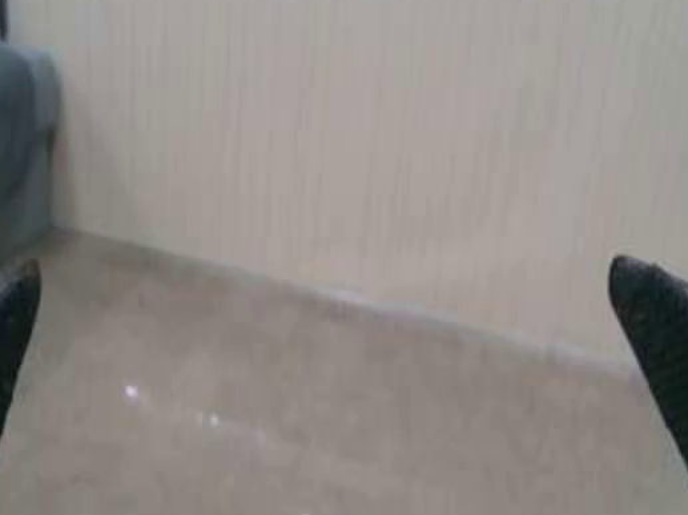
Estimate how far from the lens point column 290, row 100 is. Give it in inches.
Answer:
Roughly 48.7 in from the viewpoint.
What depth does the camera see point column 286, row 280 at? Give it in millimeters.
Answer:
I'd estimate 1323 mm.
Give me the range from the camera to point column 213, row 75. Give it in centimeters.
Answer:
124.4 cm.
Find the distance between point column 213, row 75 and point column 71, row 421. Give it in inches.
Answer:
23.7 in or so.
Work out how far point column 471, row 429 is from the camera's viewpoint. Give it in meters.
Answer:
Roughly 1.029 m.
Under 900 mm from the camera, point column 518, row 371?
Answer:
Nope.
